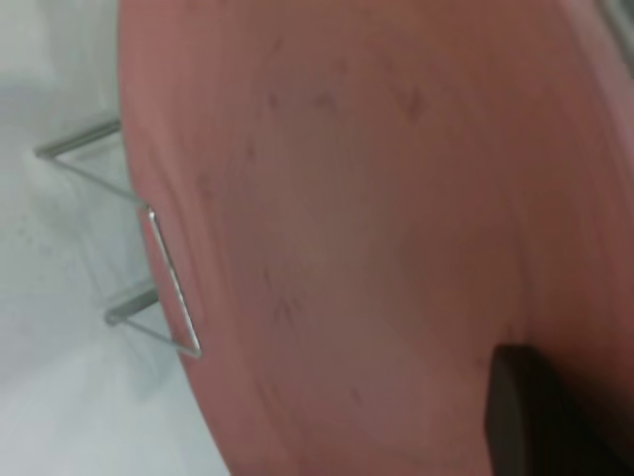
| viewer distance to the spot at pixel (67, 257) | 288 millimeters |
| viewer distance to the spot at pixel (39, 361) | 286 millimeters |
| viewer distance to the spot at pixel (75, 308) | 293 millimeters |
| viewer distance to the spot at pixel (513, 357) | 118 millimeters |
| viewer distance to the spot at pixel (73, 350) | 295 millimeters |
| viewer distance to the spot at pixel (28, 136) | 271 millimeters |
